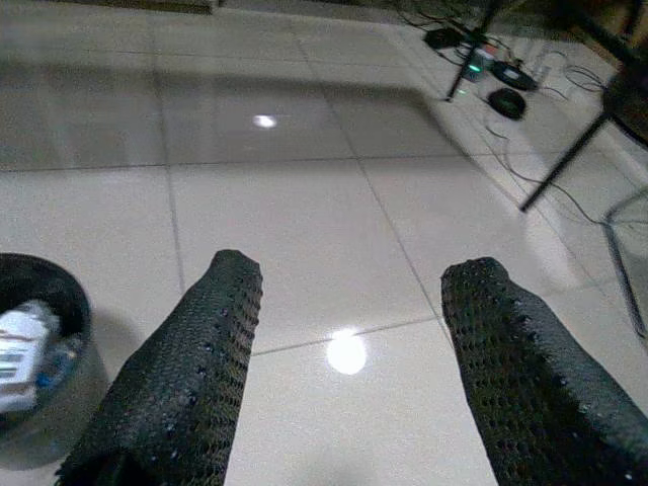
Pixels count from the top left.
### Pick the nearer of pixel (199, 167) and the bin seen at (39, 354).
the bin seen at (39, 354)

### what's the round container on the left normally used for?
it's normally used for holding trash.

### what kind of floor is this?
it's a glossy, light-colored tile floor.

### Report the depth value at pixel (162, 413).
2.1 inches

### Estimate the camera's range to pixel (601, 302).
40.8 inches

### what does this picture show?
two dark textured gripper fingers reach out over a shiny tiled floor, with a bin on the left and cables and dark legs of furniture or a stand at the upper right.

### Is pixel (613, 261) farther from the camera than pixel (348, 329)?
yes

